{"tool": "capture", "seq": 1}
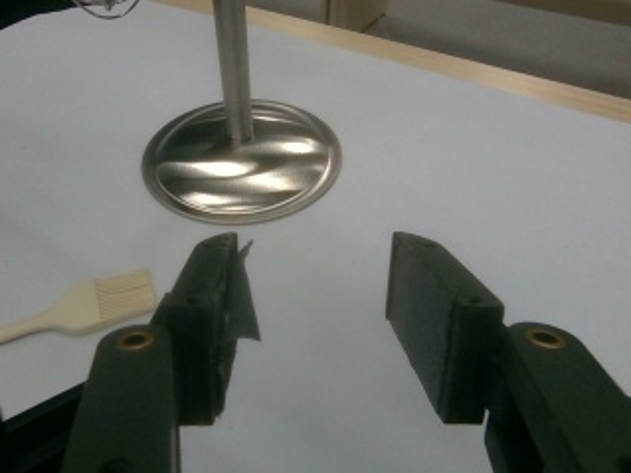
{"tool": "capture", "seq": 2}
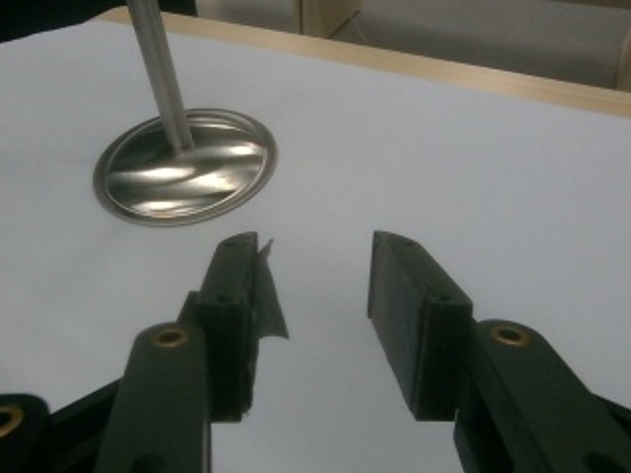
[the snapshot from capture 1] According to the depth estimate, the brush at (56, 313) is 209 mm from the camera.
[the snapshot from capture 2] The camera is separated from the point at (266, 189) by 315 mm.
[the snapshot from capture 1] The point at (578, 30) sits 2143 mm from the camera.
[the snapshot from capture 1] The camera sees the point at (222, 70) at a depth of 265 mm.
